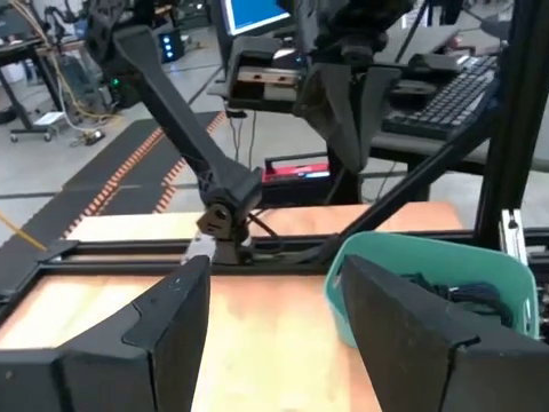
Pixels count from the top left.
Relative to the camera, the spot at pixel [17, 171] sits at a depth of 3.3 metres.
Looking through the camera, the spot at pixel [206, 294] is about 0.1 metres away.
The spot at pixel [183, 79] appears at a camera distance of 4.9 metres.
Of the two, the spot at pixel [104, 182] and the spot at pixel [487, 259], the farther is the spot at pixel [104, 182].
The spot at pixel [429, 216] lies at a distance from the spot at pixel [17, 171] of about 3.8 metres.
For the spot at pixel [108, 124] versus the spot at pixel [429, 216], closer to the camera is the spot at pixel [429, 216].
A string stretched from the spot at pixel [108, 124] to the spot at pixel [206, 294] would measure 4.5 metres.
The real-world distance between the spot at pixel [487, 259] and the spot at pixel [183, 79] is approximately 5.1 metres.
